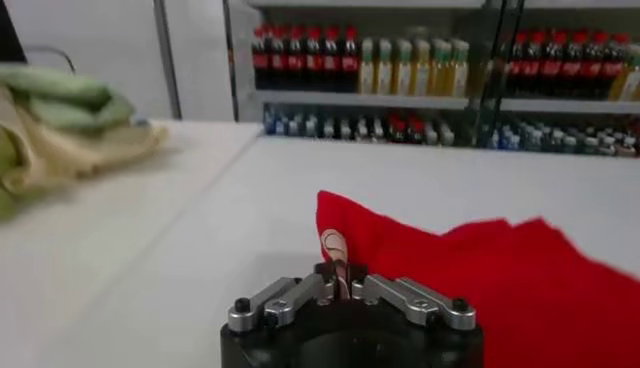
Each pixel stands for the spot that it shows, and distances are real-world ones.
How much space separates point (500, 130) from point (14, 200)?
158.9 cm

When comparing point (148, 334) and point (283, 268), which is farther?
point (283, 268)

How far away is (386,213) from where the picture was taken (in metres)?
0.395

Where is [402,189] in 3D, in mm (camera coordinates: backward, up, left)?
(-449, 0, -112)

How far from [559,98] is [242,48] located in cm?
122.7

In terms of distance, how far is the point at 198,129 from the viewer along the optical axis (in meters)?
0.665

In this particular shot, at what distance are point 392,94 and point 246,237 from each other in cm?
112.1

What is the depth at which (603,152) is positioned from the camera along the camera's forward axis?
1.295 m

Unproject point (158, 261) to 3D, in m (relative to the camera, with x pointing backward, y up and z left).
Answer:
(-0.315, -0.069, 0.155)

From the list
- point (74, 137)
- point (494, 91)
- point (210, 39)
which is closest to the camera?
point (74, 137)

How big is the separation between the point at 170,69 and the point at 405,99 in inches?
56.69

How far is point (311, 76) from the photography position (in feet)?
4.336

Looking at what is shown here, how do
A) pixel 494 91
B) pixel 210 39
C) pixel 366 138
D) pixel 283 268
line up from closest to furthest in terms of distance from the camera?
pixel 283 268 < pixel 494 91 < pixel 366 138 < pixel 210 39

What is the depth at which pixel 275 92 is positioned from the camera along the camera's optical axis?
1316mm

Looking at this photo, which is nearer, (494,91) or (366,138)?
(494,91)

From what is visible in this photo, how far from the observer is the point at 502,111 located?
1.540 m

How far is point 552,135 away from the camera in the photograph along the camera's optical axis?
1.316 meters

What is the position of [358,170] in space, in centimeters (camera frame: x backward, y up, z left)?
(-50.2, 2.8, -5.8)

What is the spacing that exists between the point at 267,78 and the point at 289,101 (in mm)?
132

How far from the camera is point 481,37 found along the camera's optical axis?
1.184m

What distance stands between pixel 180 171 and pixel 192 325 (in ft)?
0.974

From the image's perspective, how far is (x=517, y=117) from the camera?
149.4 cm

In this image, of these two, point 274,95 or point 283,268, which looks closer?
point 283,268
